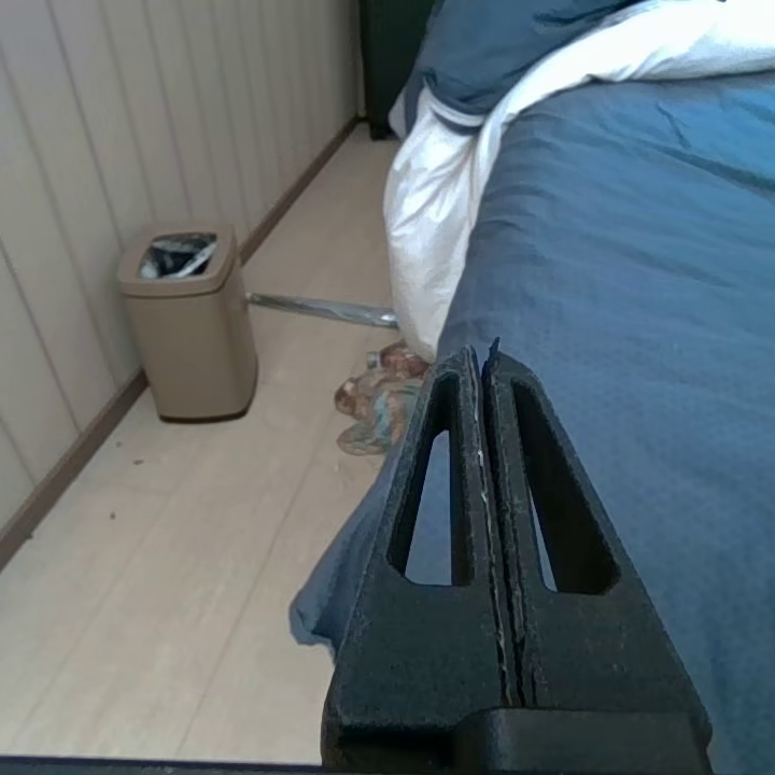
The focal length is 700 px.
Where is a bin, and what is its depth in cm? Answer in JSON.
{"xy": [188, 310], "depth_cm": 96.5}
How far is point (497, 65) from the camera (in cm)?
80.2
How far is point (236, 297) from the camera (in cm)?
103.6
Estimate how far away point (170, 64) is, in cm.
110.8
